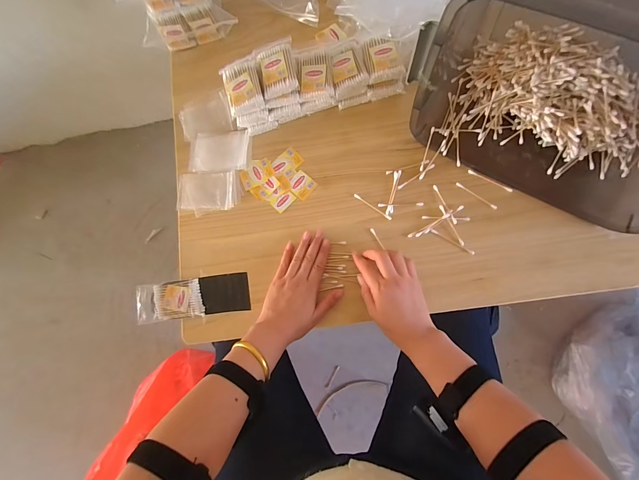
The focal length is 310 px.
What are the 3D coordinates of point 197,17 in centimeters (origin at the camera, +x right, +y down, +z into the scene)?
(-21.9, -39.8, 54.6)

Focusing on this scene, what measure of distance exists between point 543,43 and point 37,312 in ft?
4.776

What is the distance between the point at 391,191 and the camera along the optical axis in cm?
49.6

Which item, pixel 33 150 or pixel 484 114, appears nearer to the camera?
pixel 484 114

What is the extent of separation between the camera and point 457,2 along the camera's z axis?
30.3 cm

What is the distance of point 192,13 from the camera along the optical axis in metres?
0.539

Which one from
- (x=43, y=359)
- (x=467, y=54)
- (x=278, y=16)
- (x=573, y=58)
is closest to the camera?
(x=573, y=58)

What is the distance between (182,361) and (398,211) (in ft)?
2.387

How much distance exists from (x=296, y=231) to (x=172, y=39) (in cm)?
43.6

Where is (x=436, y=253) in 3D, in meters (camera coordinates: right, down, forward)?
(0.181, 0.020, 0.473)

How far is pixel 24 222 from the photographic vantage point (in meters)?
1.041

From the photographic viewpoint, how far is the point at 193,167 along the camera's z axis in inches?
21.60

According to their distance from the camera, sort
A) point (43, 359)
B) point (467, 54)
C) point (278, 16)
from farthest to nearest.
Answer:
point (43, 359)
point (278, 16)
point (467, 54)

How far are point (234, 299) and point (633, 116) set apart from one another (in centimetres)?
65.6

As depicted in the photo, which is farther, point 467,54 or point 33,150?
point 33,150

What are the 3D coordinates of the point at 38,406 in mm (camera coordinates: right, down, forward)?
(-896, 530, 973)

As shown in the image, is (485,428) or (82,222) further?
(82,222)

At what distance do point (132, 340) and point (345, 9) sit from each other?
1.140m

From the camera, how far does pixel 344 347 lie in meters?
0.922

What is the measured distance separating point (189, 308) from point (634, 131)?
72.1 centimetres

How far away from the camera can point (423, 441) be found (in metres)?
0.396

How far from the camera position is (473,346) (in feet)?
1.508

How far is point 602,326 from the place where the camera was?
0.806 meters
